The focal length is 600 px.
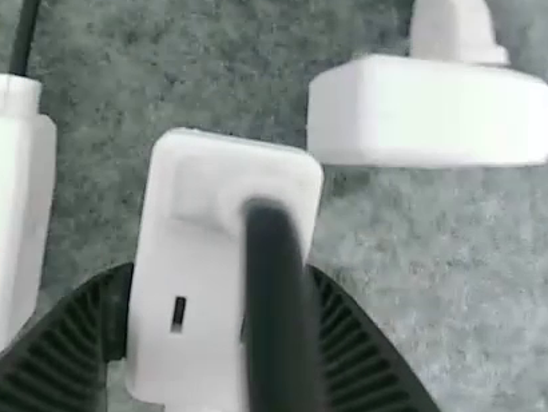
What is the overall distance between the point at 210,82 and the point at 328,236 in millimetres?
52

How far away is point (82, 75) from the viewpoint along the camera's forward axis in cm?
14.2

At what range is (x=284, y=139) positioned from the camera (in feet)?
0.51

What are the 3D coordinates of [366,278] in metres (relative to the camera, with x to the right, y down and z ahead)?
(0.026, 0.020, 0.171)

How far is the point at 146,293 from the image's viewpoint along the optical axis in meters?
0.11

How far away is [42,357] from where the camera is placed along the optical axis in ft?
0.31

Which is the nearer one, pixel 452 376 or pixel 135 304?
pixel 135 304

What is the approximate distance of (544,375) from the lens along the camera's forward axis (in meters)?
0.19

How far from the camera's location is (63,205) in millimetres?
148

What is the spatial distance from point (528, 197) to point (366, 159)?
0.231ft

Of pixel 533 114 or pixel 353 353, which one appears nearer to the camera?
pixel 353 353

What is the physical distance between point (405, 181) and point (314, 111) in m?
0.04

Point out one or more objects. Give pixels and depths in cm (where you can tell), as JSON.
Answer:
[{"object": "white held block", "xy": [217, 256], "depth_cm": 10.9}, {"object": "black cable", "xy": [276, 351]}, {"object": "plugged block", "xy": [429, 111], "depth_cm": 12.5}]

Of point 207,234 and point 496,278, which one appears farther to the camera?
point 496,278

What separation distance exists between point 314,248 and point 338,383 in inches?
2.83

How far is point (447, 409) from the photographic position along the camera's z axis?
189 millimetres

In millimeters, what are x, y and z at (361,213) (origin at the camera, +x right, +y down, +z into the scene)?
(24, 2, 165)

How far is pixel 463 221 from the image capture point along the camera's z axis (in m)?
0.17
